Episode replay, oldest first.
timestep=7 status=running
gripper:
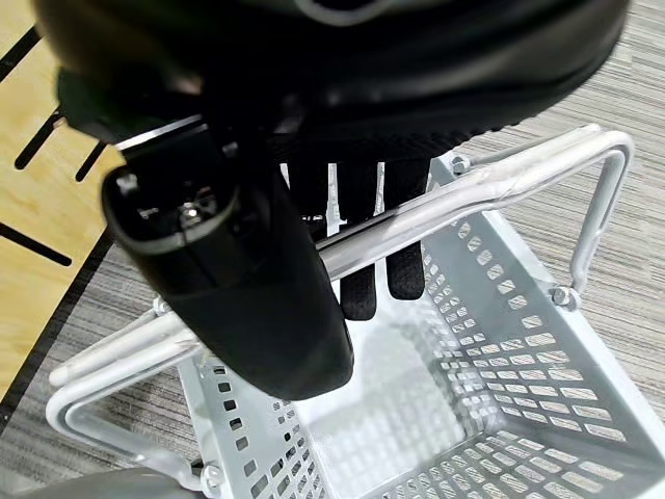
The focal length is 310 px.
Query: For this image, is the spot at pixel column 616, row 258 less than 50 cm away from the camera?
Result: No
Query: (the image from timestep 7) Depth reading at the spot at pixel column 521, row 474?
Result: 27.7 cm
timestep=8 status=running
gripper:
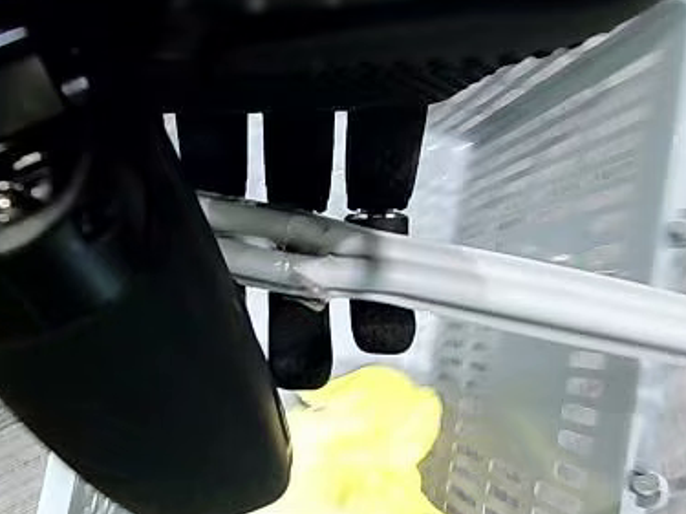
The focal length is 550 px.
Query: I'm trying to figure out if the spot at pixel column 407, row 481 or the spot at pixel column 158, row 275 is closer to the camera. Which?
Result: The spot at pixel column 158, row 275
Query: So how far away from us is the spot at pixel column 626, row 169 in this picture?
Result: 33.6 cm
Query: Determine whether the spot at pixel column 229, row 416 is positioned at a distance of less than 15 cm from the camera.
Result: Yes
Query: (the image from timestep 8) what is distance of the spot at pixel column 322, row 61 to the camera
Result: 5.6 cm
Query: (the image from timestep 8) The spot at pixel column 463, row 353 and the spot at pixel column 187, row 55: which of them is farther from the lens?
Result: The spot at pixel column 463, row 353
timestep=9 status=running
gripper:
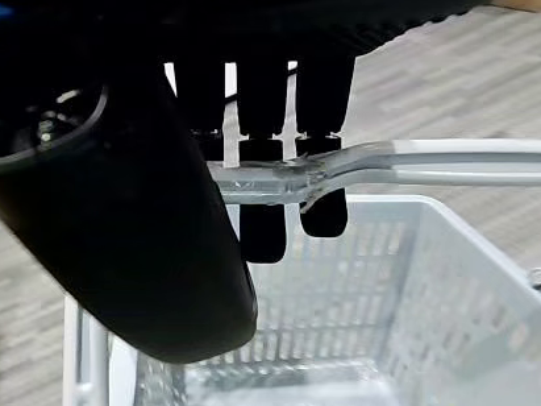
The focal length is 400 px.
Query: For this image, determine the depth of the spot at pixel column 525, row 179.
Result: 12.9 cm
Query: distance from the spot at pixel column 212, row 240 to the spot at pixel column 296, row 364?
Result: 35.3 cm
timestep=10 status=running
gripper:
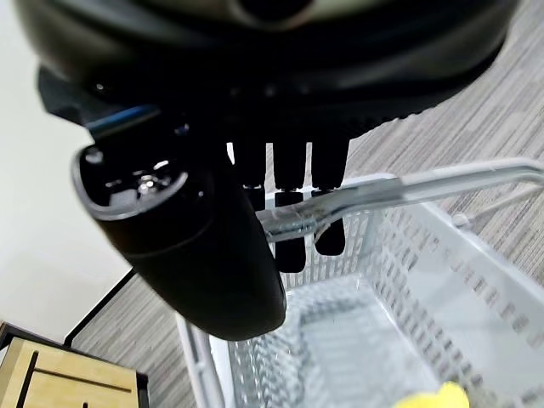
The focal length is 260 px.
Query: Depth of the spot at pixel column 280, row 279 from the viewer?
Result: 7.8 cm
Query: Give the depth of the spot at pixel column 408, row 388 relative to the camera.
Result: 32.0 cm
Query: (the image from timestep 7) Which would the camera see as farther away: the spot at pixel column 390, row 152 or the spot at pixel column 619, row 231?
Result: The spot at pixel column 619, row 231
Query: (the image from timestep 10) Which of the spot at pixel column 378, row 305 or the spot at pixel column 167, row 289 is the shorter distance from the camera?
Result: The spot at pixel column 167, row 289
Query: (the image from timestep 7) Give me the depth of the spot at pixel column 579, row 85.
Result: 6.4 cm
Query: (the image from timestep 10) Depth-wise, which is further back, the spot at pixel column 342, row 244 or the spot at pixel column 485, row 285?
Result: The spot at pixel column 485, row 285
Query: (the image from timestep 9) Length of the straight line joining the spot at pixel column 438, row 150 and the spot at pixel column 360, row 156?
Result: 2.3 cm
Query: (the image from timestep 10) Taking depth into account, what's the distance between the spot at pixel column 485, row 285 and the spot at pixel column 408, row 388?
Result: 17.9 cm
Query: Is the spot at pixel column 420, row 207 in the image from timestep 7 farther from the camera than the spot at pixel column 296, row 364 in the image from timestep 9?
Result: No
